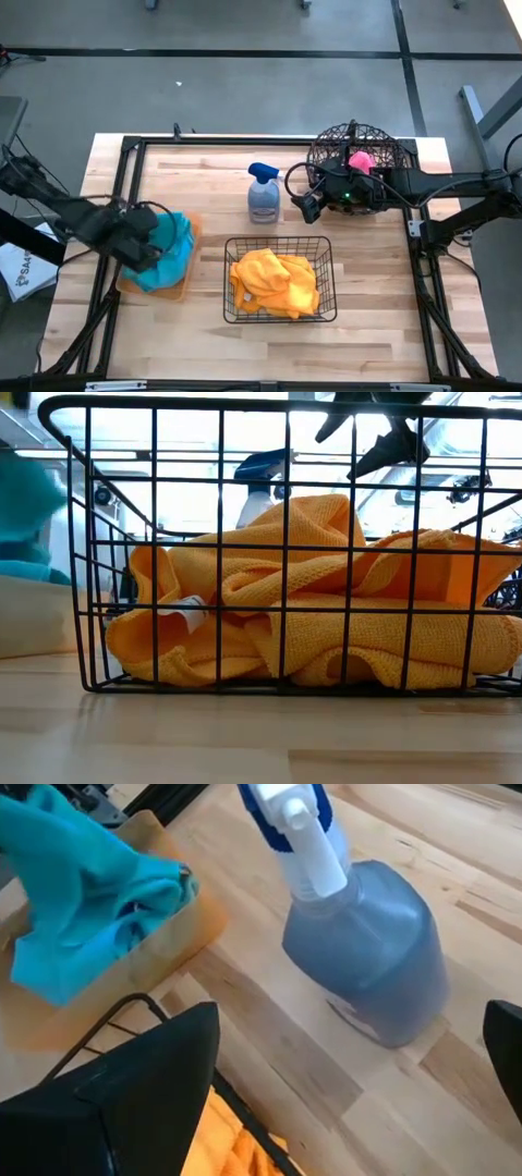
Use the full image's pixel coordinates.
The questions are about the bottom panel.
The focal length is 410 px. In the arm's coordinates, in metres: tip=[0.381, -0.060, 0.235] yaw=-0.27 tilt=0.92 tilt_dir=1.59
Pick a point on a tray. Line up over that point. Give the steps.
Tray: at (179, 938)
Where the gripper would land: (447, 1119)
Gap right in the image ≈ -0.242 m
Gap up in the image ≈ 0.183 m
Image right, in the arm's axes = (cos(yaw), sin(yaw)) = (cos(-0.27), sin(-0.27)) = (0.964, -0.267)
Image up, in the arm's axes = (-sin(yaw), cos(yaw)) = (0.267, 0.964)
Move = gap right · image right + gap up · image up = -0.242 · (0.964, -0.267) + 0.183 · (0.267, 0.964) = (-0.184, 0.241) m
Goal = tip + move = (0.381, -0.060) + (-0.184, 0.241) = (0.197, 0.181) m
Length of the move = √((-0.184)² + 0.241²) = 0.303 m
Lined up before the move (within 0.02 m)? 0.303 ≥ 0.02, so no
